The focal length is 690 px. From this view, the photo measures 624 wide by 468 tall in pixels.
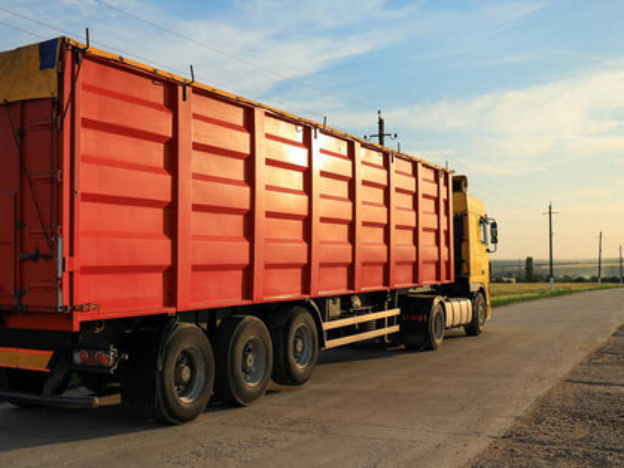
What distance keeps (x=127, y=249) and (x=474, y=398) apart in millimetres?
4590

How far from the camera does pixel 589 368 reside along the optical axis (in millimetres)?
10913

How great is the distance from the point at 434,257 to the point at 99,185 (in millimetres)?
9102

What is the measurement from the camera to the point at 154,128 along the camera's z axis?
6.70 m

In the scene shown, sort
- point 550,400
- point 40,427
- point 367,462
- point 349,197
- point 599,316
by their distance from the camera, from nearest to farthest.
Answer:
point 367,462
point 40,427
point 550,400
point 349,197
point 599,316

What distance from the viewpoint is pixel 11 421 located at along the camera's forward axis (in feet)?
23.3

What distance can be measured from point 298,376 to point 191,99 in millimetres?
3899

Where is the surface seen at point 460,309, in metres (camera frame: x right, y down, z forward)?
(3.22, 1.63, 15.30)

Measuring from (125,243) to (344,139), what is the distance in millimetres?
4820

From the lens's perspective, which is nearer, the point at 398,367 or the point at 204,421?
the point at 204,421

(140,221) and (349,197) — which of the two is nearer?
(140,221)

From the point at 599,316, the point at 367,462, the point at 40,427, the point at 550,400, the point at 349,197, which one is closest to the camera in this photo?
the point at 367,462

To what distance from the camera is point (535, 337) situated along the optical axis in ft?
52.3

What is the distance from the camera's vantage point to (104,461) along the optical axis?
18.4ft

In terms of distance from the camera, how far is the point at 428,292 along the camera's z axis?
14.7 meters

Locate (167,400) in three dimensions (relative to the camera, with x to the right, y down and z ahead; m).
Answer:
(-1.40, 1.61, 6.65)

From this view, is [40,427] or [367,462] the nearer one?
[367,462]

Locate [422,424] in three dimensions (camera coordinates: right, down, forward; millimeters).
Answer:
(1101, 1904, 7042)

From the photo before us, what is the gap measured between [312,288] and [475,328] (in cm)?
825

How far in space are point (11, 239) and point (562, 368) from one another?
8369mm

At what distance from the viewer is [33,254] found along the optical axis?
5.94m

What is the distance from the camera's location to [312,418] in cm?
730

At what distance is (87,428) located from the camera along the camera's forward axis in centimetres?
680
